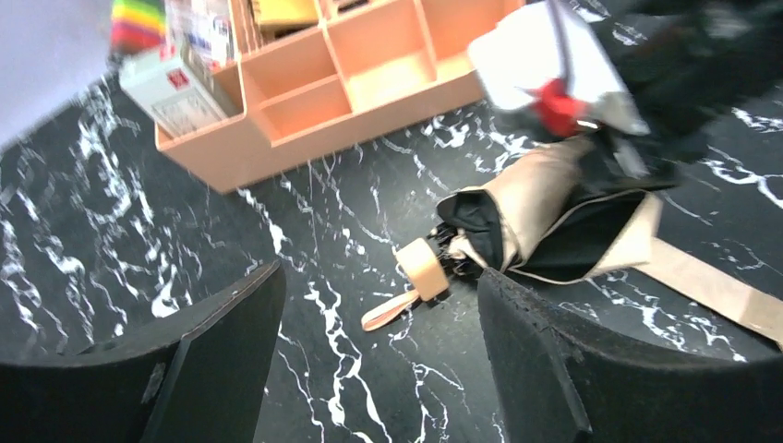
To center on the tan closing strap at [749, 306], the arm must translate right.
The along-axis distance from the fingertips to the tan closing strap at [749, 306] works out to 0.05 meters.
